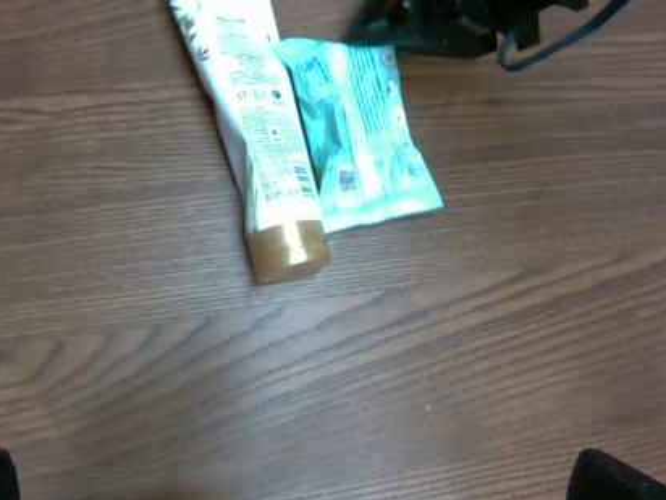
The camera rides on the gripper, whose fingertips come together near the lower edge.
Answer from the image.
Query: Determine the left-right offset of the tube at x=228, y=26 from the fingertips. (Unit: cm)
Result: left by 3.5 cm
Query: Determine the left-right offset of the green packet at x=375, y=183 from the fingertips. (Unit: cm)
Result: right by 6.0 cm
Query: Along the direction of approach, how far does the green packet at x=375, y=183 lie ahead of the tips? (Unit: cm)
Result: 27.0 cm
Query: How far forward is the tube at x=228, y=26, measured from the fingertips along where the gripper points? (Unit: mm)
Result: 301 mm
